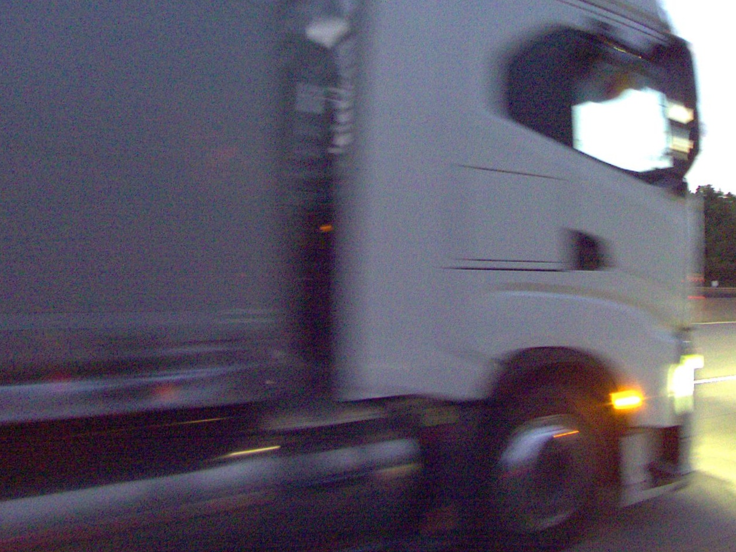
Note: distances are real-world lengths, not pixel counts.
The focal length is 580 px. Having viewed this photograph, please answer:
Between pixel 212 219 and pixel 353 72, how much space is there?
78 centimetres

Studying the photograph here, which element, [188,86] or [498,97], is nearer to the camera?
[188,86]

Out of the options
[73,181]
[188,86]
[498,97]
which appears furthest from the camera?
[498,97]

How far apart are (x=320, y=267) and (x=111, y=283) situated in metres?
0.74

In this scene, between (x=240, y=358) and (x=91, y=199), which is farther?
(x=240, y=358)

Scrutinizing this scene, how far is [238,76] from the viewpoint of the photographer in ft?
7.32

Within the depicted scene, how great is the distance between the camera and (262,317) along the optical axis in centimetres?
228

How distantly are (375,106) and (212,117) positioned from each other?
0.65 metres

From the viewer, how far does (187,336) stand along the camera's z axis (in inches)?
85.5

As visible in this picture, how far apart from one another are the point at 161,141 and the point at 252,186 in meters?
0.34

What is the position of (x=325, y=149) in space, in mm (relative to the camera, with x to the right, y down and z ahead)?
(-165, -491, 2389)

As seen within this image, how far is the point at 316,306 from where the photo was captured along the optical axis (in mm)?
2389

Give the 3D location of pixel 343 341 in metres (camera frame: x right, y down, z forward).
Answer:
(-0.10, 0.26, 2.42)

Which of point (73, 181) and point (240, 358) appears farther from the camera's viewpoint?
point (240, 358)

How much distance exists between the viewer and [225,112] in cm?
221

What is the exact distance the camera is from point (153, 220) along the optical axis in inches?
83.5

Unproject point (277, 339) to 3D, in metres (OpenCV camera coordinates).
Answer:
(-0.34, 0.24, 2.31)

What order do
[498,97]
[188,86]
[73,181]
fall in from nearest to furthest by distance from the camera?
1. [73,181]
2. [188,86]
3. [498,97]

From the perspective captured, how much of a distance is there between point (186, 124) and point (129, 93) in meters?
0.20

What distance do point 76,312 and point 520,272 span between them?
1.93m

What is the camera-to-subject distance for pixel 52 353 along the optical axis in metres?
1.99

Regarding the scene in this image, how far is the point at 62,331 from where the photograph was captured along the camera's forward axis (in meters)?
2.02

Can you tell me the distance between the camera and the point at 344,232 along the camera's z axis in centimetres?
241
